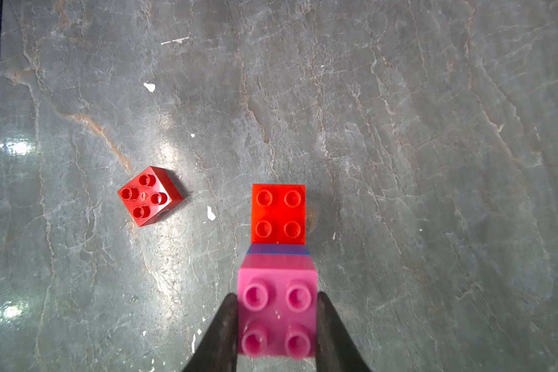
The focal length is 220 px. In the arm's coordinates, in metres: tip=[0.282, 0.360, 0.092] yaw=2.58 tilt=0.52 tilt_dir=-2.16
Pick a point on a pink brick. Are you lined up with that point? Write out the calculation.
Pink brick: at (276, 278)
Where the gripper would land: (277, 300)
Offset right in the picture ≈ -0.001 m
Offset up in the picture ≈ 0.013 m
Picture right, in the arm's axes = (cos(yaw), sin(yaw)) = (cos(2.58), sin(2.58)) = (-0.846, 0.533)
Picture up, in the arm's axes = (-sin(yaw), cos(yaw)) = (-0.533, -0.846)
Move = offset right * picture right + offset up * picture up = -0.001 * (-0.846, 0.533) + 0.013 * (-0.533, -0.846) = (-0.006, -0.012) m
Target = tip + move = (0.282, 0.360) + (-0.006, -0.012) = (0.276, 0.348) m
Length of the move = sqrt((-0.006)^2 + (-0.012)^2) = 0.013 m
Lined up (within 0.02 m)? 0.013 < 0.02, so yes
